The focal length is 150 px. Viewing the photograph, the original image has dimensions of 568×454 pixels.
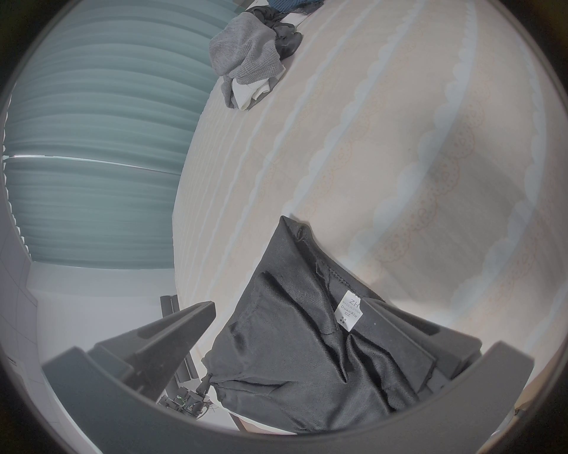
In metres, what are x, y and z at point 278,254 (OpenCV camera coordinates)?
(-0.005, 0.026, 0.146)

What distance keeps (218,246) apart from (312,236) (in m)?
0.227

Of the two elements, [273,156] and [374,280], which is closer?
[374,280]

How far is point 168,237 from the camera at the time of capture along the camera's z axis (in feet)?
5.646

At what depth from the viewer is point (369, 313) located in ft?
0.248

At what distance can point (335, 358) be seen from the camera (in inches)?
3.80

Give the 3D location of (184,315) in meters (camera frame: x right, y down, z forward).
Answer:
(-0.049, 0.044, 0.061)

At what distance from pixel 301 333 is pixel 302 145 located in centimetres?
18.3

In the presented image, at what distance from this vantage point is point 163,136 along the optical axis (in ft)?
3.129

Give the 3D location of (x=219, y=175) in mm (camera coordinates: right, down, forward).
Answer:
(-146, -117, 323)

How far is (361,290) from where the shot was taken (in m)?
0.100

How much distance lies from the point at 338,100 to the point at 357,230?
127 millimetres

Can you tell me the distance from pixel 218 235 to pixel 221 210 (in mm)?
50

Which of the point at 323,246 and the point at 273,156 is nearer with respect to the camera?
the point at 323,246

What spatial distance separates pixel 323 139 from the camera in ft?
0.432

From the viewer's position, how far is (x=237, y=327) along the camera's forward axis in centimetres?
19.5

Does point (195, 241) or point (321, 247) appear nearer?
point (321, 247)

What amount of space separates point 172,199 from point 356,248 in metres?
1.821

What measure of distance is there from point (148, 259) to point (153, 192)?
1.160 m

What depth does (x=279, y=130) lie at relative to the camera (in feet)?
0.592

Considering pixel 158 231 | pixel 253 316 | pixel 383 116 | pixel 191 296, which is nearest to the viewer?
pixel 383 116

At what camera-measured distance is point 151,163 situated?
3.432ft

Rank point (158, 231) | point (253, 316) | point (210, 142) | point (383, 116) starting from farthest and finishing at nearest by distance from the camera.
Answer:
point (158, 231)
point (210, 142)
point (253, 316)
point (383, 116)
